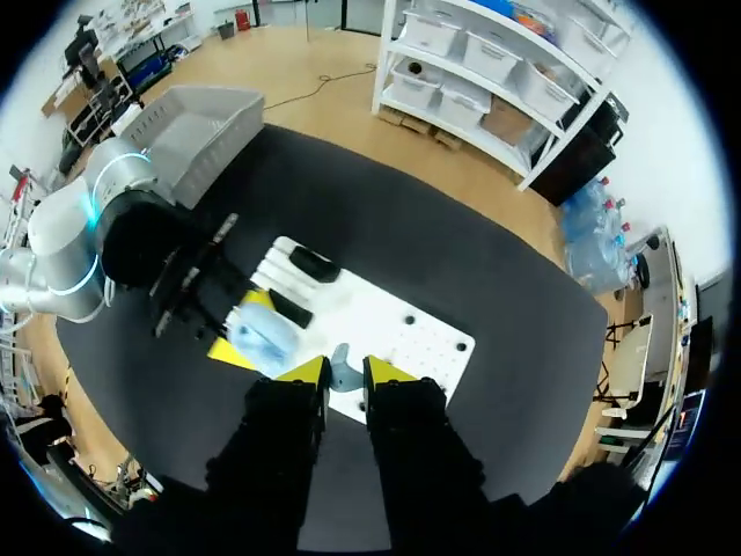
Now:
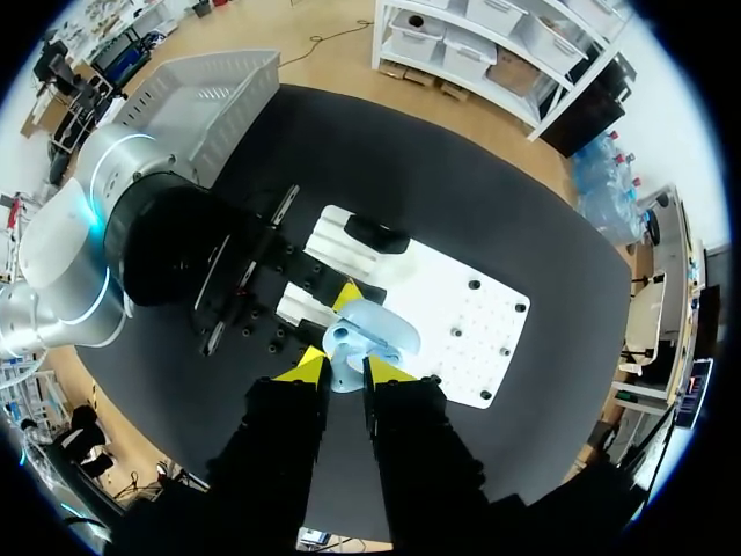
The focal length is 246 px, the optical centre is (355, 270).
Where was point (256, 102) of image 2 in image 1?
[240, 138]
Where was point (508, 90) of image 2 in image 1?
[501, 140]
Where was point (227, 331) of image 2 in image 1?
[184, 334]
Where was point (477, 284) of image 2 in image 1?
[412, 320]
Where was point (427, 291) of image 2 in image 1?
[361, 322]
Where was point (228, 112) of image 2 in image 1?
[212, 145]
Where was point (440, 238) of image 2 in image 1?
[381, 274]
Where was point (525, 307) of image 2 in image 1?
[466, 346]
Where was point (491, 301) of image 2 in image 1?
[429, 338]
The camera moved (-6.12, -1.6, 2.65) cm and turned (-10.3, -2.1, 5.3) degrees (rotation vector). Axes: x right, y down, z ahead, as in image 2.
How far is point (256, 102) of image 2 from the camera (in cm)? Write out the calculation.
In image 1: (240, 138)
Lens distortion: too large to triangulate
Depth ≈ 28.4 cm
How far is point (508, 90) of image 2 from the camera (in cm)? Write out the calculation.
In image 1: (501, 140)
Lens distortion: too large to triangulate
Depth ≈ 102.7 cm
